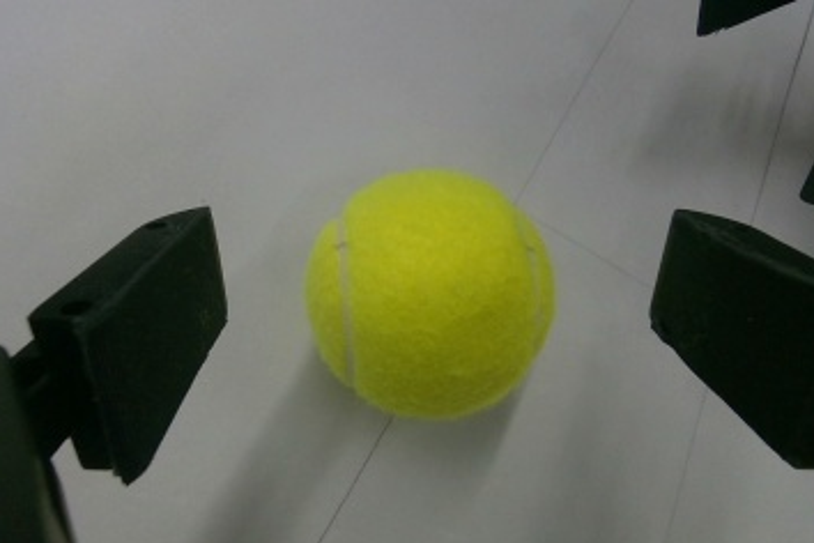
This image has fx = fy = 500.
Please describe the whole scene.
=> A bright yellow tennis ball rests on a pale surface marked with thin dark lines. Dark gripper fingers reach in from the left and right sides, and parts of other dark objects show at the upper right edge.
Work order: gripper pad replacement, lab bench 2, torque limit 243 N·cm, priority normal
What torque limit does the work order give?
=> The work order gives a torque limit of 243 N·cm.
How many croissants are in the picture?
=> None
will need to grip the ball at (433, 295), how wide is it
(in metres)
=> 0.061
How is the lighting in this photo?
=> The lighting is soft and rather dim, with faint, blurry shadows on the pale surface.
